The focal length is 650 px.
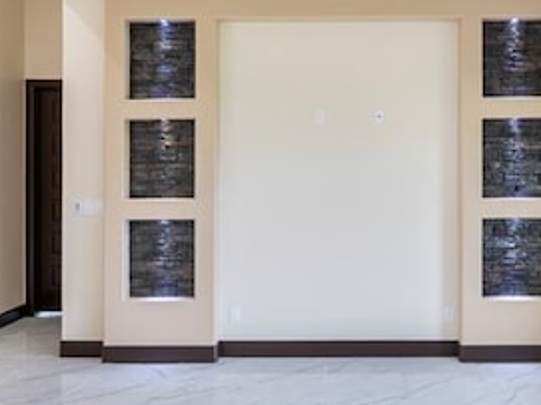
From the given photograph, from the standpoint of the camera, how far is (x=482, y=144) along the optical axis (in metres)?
4.89

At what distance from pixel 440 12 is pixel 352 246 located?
195cm

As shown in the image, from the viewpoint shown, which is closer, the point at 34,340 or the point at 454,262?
the point at 454,262

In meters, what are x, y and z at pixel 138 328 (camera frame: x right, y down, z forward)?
(-0.99, 0.95, 5.24)

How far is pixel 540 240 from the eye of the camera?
4968mm

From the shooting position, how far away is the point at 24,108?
669 cm

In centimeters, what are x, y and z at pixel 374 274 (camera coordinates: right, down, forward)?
(83, 56, 513)

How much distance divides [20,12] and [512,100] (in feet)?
15.5

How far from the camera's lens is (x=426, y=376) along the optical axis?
4.68m

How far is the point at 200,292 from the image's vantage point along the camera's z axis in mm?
5165

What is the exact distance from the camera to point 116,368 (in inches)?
201

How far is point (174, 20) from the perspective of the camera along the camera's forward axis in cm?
512

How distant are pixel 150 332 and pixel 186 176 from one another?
1229 millimetres

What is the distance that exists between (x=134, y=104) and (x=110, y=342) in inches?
72.6

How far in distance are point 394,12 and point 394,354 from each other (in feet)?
8.72

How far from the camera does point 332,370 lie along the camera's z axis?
16.0ft

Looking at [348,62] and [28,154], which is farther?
[28,154]

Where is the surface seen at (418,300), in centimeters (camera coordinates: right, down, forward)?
(118, 76, 510)

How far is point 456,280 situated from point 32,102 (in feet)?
14.6

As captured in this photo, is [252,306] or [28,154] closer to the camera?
[252,306]

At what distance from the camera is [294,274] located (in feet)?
17.1
